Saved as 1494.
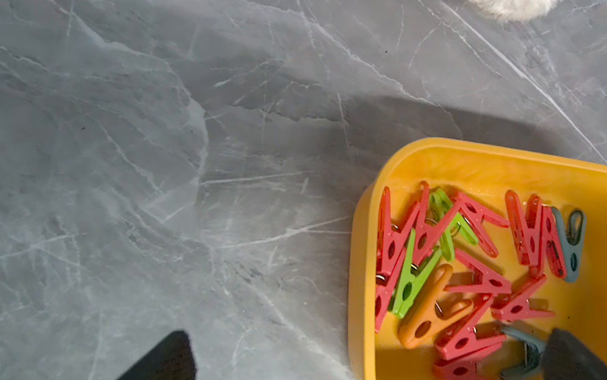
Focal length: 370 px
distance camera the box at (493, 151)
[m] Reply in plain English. 0.221 m from the camera.
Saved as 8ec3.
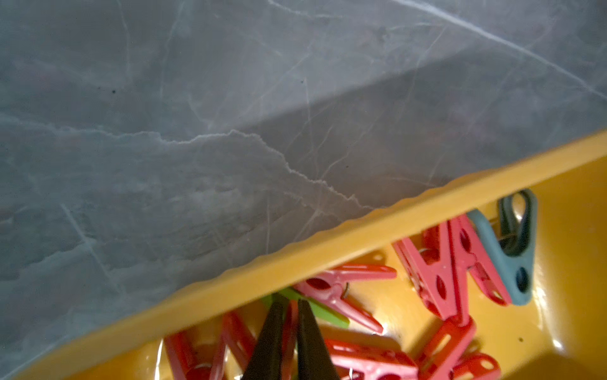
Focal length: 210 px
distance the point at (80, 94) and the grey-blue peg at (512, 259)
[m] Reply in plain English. Best guess: 0.234 m.
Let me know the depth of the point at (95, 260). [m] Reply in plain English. About 0.106 m from the camera.
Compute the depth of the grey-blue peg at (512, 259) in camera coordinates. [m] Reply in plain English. The grey-blue peg at (512, 259) sits about 0.108 m away.
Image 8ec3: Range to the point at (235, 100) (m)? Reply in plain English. Roughly 0.114 m from the viewpoint.
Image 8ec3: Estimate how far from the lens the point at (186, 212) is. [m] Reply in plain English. Looks like 0.110 m.
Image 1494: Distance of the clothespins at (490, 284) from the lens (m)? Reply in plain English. It's about 0.266 m away.
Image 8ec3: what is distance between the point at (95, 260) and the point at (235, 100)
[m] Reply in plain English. ~0.104 m
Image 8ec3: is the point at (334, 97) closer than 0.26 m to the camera yes
